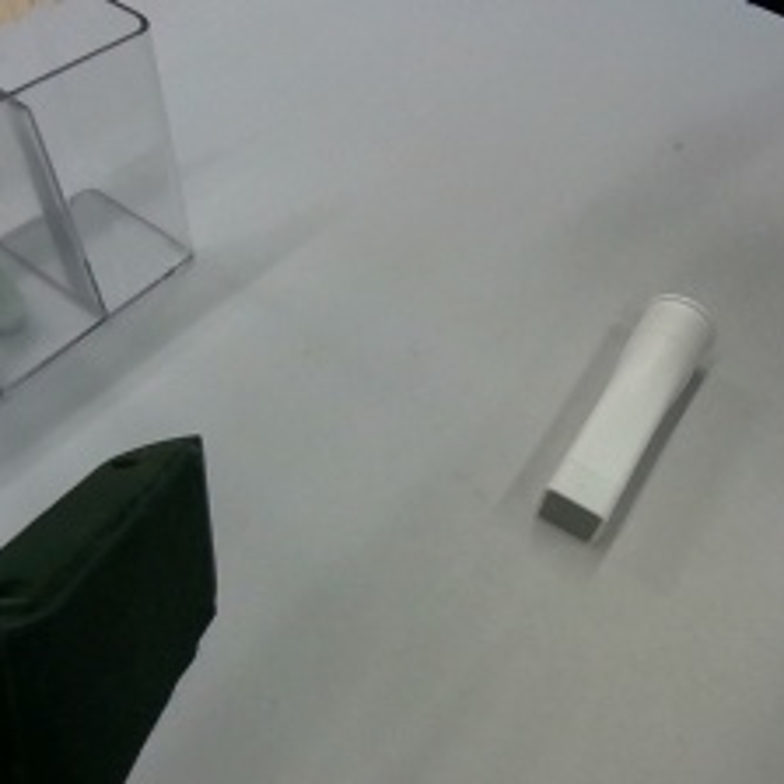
Prompt: Suppose the image is mirrored across its vertical midline. Is the white tube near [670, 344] then right or left of centre?
Response: left

Prompt: Would the white tube appear on the left or right if this photo were shown unmirrored?
Response: right

